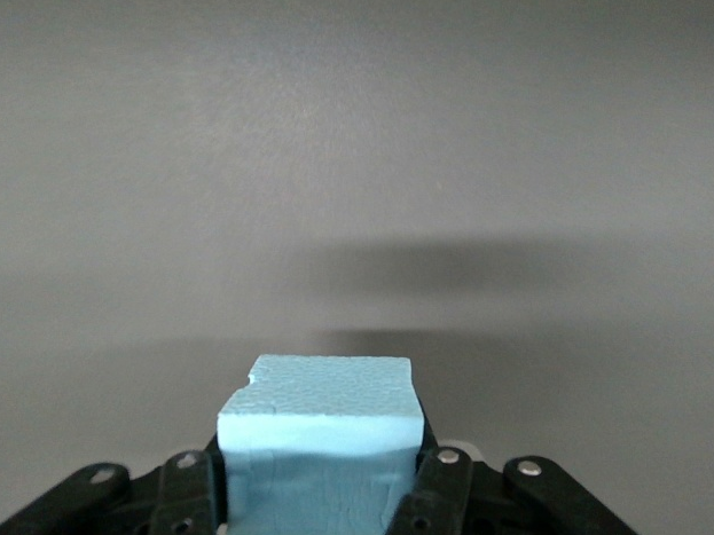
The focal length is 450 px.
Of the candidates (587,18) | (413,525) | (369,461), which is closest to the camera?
(413,525)

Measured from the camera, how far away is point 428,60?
0.233m

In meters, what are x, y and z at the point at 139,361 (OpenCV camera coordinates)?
(-0.128, 0.055, 0.260)

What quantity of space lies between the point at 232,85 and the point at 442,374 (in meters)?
0.199

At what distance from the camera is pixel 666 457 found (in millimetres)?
266

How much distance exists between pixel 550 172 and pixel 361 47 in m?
0.121

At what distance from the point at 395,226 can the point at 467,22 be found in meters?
0.112

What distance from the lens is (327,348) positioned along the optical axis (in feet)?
0.844

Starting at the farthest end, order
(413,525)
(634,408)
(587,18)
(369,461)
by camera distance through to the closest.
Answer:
1. (634,408)
2. (587,18)
3. (369,461)
4. (413,525)

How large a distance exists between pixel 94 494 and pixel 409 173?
0.196 m

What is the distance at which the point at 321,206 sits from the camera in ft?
0.803

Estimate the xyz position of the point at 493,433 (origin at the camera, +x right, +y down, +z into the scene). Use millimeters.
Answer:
(82, 100, 265)

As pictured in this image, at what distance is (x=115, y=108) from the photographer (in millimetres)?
238

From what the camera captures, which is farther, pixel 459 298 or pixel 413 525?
pixel 459 298

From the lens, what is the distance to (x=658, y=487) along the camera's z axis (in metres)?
0.270

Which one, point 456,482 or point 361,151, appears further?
point 361,151

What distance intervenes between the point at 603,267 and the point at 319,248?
160 mm

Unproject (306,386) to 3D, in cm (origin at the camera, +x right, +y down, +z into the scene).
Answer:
(-1.5, 3.6, 13.2)

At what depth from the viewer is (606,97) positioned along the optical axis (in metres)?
0.234

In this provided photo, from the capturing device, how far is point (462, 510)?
3.51 inches

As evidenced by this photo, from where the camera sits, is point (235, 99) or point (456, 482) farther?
point (235, 99)

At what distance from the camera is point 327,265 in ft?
0.819

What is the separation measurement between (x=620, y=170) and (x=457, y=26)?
117 mm
